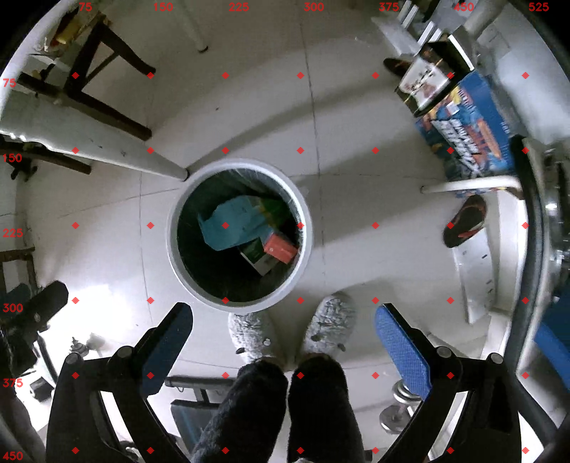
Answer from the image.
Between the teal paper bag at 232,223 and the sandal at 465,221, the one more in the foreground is the teal paper bag.
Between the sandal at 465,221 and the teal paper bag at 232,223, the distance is twenty-seven inches.
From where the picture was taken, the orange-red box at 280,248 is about fourteen inches away.
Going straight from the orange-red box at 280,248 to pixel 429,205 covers nineteen inches.
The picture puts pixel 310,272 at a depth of twenty-three inches.
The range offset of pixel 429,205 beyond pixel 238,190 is five inches.
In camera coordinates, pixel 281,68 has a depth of twenty-one inches.
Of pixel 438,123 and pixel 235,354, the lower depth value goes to pixel 438,123.
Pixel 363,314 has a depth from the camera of twenty-three inches.
